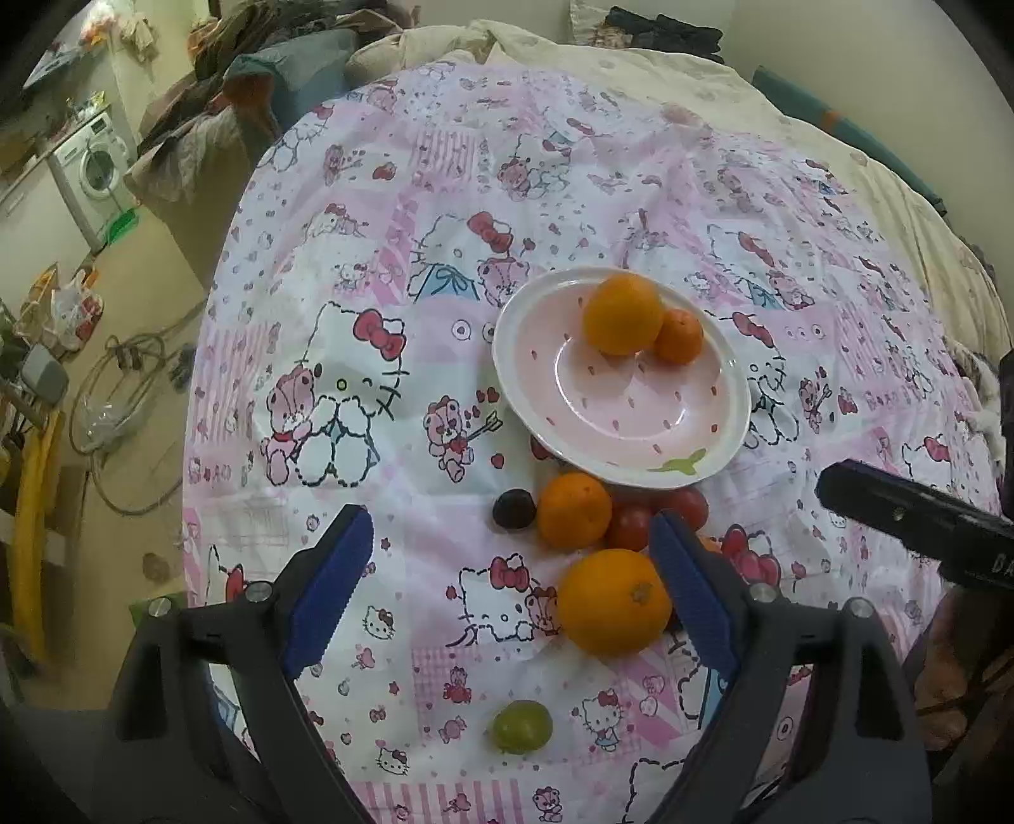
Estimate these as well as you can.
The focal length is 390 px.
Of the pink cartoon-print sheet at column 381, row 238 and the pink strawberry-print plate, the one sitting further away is the pink cartoon-print sheet.
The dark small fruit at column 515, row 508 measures 1 inch across.
